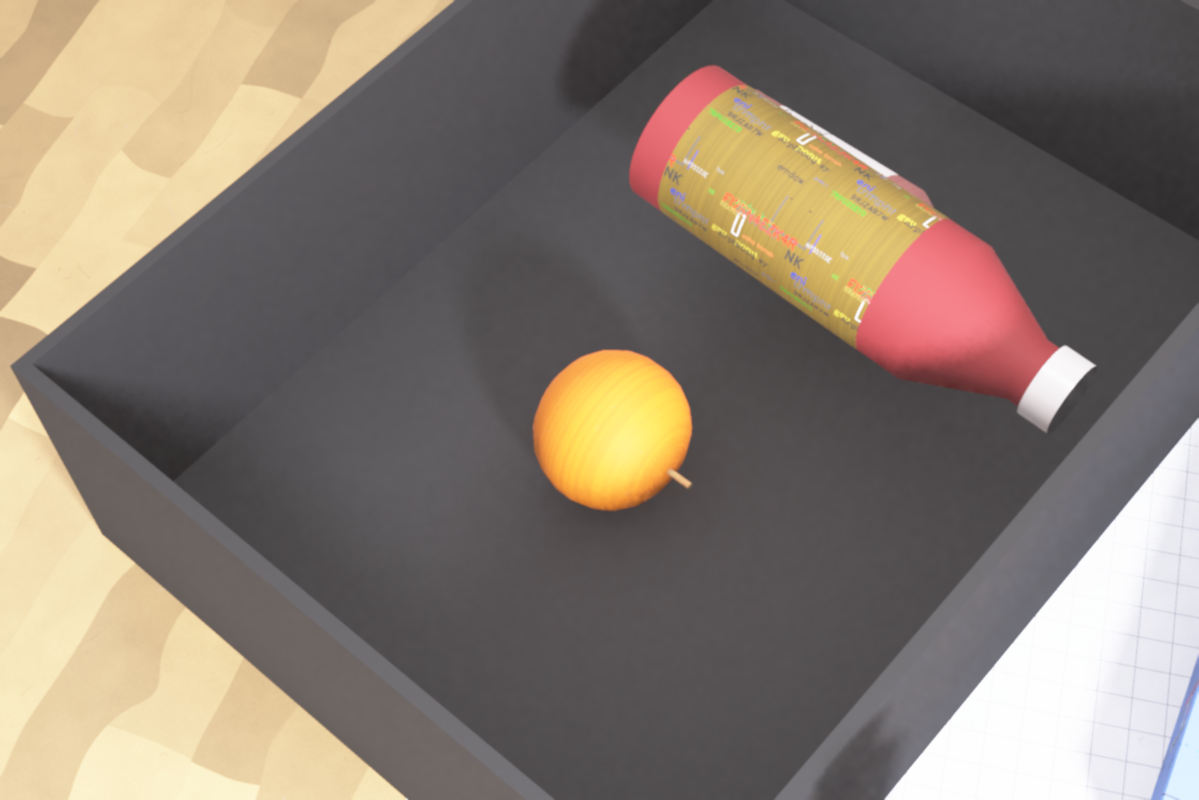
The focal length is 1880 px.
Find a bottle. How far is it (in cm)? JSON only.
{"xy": [849, 247], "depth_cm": 68.7}
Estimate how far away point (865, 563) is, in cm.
71.9
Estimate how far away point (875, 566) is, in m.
0.718
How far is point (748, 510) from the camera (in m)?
0.734
